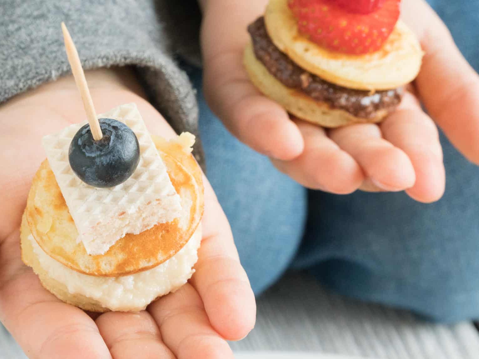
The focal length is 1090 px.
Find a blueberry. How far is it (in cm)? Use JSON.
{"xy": [104, 154], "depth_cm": 21.4}
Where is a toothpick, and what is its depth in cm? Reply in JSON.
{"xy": [81, 84], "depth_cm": 20.7}
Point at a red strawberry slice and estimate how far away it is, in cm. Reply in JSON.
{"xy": [339, 20], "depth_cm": 27.7}
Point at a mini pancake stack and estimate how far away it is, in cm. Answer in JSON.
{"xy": [335, 43], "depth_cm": 27.9}
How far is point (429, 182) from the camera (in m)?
0.26
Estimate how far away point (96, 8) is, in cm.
29.9
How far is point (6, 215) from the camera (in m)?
0.24
